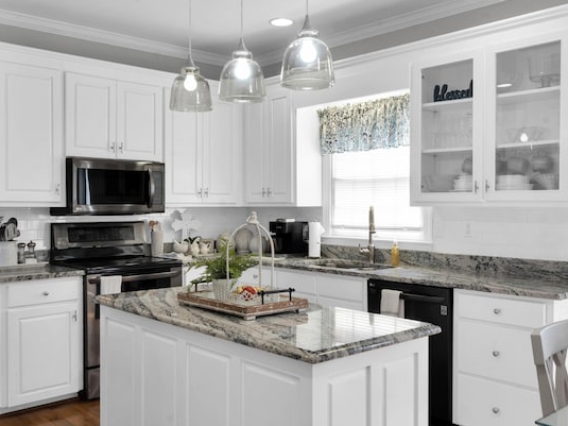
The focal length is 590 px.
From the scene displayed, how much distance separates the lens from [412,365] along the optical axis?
234 cm

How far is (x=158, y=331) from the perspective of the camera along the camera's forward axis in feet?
8.76

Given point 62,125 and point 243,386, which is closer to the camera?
point 243,386

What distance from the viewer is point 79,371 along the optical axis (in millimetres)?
4118

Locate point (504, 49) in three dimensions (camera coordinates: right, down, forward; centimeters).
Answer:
(132, -97, 355)

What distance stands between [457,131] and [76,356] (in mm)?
2979

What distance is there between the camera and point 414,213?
4575mm

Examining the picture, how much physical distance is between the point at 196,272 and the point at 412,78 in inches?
89.2

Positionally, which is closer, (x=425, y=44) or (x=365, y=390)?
(x=365, y=390)

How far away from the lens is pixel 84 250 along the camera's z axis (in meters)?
4.64

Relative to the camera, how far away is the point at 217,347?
236cm

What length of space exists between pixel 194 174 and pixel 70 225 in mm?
1121

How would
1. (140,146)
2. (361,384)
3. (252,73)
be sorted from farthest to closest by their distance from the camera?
(140,146), (252,73), (361,384)

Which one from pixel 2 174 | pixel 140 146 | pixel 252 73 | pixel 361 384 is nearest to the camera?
pixel 361 384

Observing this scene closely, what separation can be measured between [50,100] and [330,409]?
3.22 m

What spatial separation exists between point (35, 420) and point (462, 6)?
13.0ft

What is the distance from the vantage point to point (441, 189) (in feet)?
12.8

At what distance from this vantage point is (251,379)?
86.6 inches

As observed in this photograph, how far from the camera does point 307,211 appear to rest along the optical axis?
533 centimetres

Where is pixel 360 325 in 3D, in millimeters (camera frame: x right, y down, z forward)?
(301, 443, 2338)

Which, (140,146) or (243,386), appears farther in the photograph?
(140,146)

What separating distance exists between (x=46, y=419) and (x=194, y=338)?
1971 mm

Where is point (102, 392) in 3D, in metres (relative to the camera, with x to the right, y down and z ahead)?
(-0.93, 0.92, 3.03)
